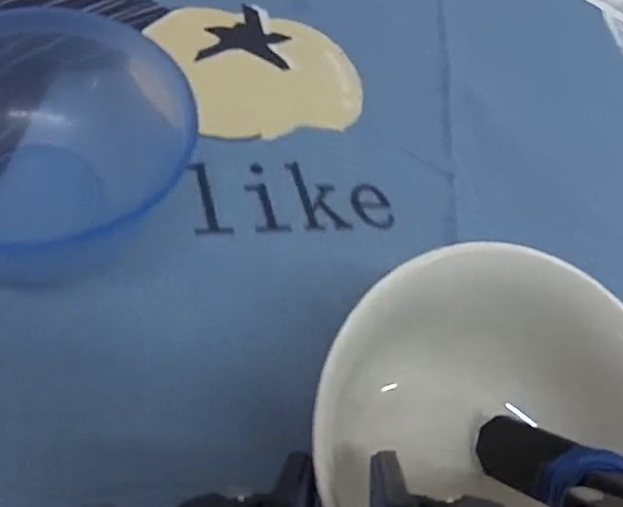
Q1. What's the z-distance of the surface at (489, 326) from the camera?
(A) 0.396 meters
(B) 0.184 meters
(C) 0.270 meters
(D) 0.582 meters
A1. B

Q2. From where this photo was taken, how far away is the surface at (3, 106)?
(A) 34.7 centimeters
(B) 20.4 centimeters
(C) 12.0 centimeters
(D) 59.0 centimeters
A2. B

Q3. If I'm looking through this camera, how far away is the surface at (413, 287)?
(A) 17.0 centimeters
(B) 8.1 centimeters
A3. A

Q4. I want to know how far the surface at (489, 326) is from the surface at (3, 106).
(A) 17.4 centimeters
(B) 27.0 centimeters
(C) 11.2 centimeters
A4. A

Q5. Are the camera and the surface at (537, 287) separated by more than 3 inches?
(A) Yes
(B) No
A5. A

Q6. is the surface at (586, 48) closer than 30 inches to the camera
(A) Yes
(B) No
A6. A

